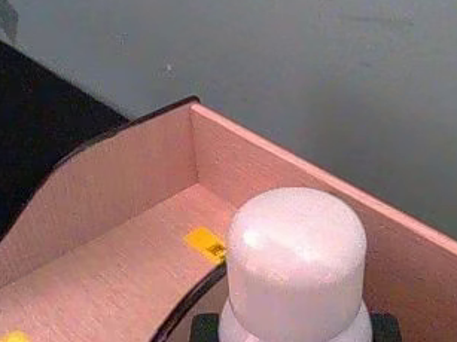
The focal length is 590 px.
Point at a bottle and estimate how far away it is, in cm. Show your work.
Position in the image: (295, 338)
Edge pixels: (220, 326), (368, 319)
Size in the image = sqrt((368 - 220)^2 + (326 - 319)^2) = 148 px
True size ≈ 3.7 cm
Distance from the camera = focal length * true size / size in the image = 590 * 3.7 / 148 = 14.8 cm
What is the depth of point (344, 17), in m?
0.344
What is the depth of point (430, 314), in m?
0.248
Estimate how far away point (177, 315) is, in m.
0.219
